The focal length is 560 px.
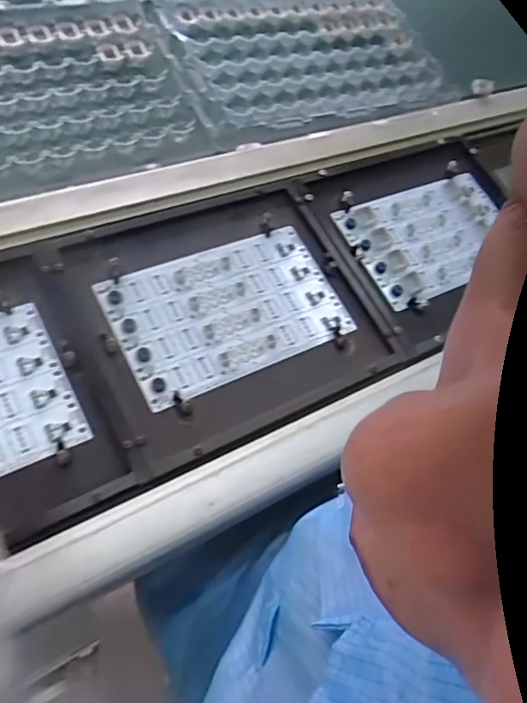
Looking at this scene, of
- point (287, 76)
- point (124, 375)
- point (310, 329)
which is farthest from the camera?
point (287, 76)

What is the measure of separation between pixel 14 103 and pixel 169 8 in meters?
0.236

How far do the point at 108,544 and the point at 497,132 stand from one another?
698mm

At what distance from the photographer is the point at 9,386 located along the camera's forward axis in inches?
17.01

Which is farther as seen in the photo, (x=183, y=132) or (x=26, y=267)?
(x=183, y=132)

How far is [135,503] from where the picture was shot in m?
0.409

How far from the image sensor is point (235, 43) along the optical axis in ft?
2.132

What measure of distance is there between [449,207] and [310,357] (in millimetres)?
277

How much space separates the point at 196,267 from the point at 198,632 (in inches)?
13.55

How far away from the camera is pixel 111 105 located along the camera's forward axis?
0.563 m

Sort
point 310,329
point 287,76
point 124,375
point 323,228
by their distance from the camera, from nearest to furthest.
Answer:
point 124,375, point 310,329, point 323,228, point 287,76

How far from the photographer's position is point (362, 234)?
1.936ft

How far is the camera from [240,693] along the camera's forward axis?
0.300 meters

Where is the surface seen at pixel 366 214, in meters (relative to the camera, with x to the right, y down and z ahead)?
(0.112, -0.149, 0.607)

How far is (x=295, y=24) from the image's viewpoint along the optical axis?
0.699 meters

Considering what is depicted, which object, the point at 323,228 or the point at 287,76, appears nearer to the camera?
the point at 323,228

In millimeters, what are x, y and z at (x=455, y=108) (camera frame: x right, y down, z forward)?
(249, -316, 726)

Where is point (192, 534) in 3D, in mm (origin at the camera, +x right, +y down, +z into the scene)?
(-52, 133, 407)

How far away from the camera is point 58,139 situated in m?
0.531

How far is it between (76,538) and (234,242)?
30.2cm

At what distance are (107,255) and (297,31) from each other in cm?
40.7

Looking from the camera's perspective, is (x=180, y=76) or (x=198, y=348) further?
(x=180, y=76)

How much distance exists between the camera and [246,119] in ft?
1.972
